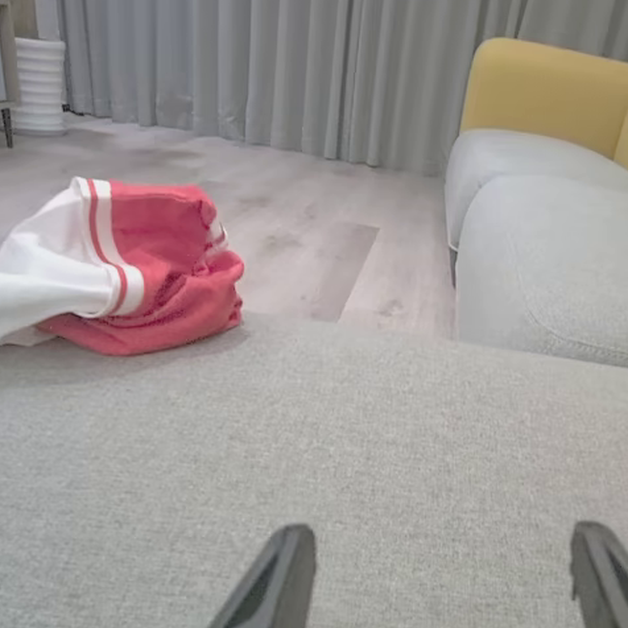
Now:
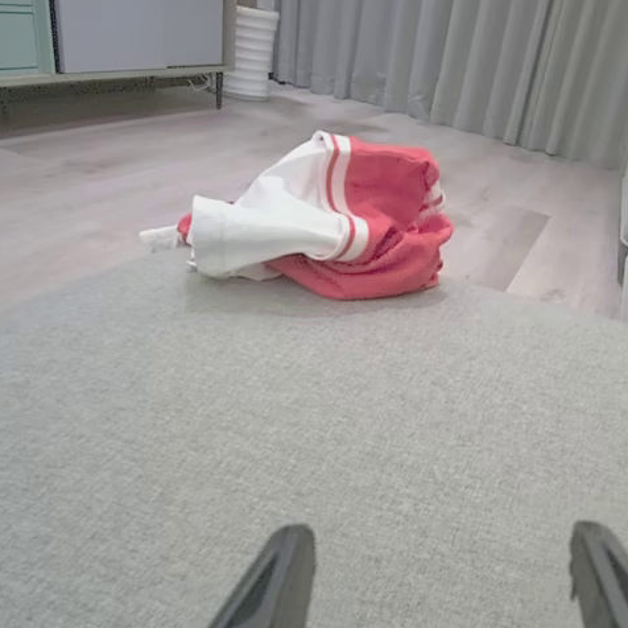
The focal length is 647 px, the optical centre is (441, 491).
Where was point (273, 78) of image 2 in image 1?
[69, 110]
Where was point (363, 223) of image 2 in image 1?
[136, 272]
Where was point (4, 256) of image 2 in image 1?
out of view
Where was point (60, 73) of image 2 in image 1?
out of view
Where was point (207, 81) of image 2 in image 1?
out of view
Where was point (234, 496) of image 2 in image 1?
out of view
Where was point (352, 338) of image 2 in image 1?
[139, 399]
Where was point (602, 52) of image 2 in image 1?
[406, 62]
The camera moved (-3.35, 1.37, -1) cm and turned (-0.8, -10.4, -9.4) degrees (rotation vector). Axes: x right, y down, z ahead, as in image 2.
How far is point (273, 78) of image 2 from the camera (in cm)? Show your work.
Match in image 1: (69, 110)
Lens distortion: too large to triangulate
Depth by eye ≈ 352.4 cm
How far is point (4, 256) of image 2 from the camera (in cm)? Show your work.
Match in image 1: out of view, so can't triangulate
Depth by eye ≈ 120.2 cm
